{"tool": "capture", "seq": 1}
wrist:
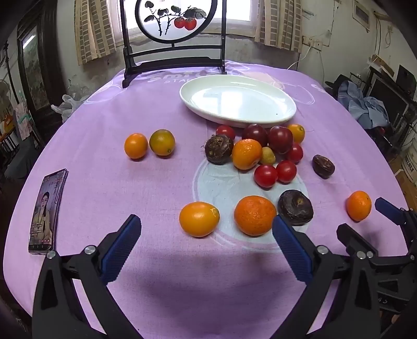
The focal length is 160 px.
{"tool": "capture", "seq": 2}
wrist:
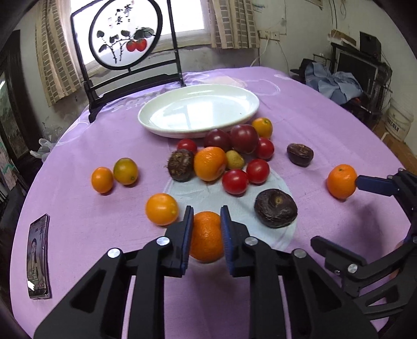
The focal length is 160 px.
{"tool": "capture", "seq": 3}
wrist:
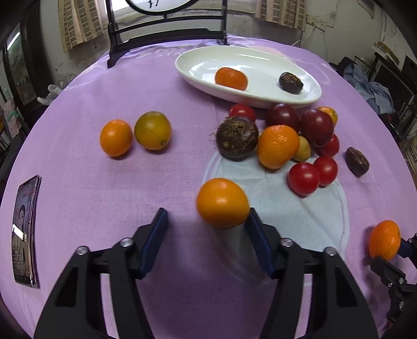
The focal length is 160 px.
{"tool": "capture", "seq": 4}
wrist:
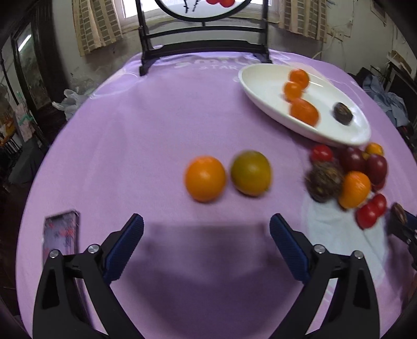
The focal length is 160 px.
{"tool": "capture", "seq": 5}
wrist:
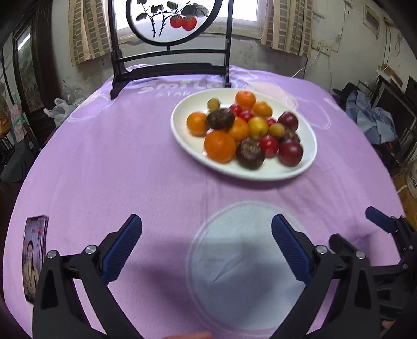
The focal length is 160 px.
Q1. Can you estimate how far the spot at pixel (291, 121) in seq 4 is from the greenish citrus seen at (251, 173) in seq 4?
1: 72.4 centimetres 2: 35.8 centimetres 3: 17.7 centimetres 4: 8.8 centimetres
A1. 4

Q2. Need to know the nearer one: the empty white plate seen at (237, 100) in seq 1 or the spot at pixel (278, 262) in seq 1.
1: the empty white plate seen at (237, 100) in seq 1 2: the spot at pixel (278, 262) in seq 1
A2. 2

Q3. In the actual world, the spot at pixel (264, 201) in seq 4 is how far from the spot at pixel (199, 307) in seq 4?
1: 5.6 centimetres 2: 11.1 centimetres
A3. 2

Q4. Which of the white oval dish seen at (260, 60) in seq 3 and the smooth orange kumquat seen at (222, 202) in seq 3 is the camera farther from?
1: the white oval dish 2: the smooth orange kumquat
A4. 1

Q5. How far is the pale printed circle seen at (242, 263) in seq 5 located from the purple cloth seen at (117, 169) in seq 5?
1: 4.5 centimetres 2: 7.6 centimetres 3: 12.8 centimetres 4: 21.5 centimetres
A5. 4

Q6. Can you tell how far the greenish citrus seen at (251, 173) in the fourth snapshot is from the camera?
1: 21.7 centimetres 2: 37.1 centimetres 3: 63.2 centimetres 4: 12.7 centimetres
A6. 4

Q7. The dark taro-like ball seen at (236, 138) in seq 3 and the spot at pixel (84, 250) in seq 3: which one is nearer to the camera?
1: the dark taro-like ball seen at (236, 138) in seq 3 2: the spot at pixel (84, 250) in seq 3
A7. 2

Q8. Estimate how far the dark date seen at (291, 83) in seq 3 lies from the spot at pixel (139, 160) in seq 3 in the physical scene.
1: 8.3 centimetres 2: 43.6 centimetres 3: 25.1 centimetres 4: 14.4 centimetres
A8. 3

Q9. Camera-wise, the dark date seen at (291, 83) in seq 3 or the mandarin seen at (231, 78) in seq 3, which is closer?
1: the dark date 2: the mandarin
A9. 2

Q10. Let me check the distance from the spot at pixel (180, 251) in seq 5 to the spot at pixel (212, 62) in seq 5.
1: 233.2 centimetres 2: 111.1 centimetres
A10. 2

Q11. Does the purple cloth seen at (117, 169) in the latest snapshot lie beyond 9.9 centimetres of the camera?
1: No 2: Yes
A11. 2

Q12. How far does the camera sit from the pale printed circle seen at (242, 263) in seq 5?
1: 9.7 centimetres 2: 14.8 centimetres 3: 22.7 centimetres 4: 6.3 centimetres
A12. 2

